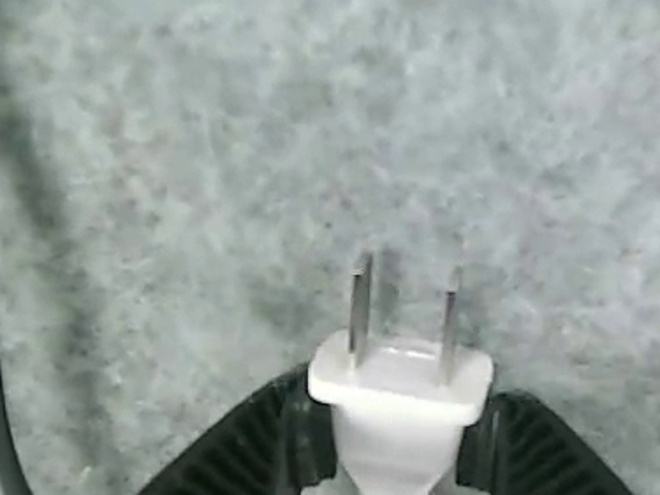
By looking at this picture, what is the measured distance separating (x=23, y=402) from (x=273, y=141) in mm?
59

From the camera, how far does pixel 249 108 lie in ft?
0.340

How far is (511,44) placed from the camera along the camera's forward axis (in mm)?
95

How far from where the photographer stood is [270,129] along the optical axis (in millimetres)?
104

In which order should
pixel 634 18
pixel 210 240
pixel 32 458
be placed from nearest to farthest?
pixel 634 18
pixel 210 240
pixel 32 458

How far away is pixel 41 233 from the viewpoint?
0.115 m

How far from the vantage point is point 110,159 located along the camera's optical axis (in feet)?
0.359

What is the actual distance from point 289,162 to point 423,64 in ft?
0.072

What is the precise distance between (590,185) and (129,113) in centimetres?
6.0

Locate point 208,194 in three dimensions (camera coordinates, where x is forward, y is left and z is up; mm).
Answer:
(109, 16, 7)

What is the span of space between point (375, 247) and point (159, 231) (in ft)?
0.097

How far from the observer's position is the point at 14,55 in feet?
0.344

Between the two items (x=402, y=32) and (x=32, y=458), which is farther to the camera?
(x=32, y=458)

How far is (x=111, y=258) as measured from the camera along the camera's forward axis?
0.380ft

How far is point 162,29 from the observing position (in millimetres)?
101

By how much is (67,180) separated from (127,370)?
0.100 ft

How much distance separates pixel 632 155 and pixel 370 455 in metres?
0.054

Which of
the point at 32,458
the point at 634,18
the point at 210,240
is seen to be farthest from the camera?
the point at 32,458

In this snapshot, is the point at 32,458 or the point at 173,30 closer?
the point at 173,30

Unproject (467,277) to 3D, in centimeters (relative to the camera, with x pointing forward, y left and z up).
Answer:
(11.0, -1.9, -0.4)

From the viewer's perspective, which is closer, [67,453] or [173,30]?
[173,30]

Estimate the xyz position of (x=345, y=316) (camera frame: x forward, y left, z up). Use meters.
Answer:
(0.115, -0.002, -0.010)

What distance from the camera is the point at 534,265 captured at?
0.353ft
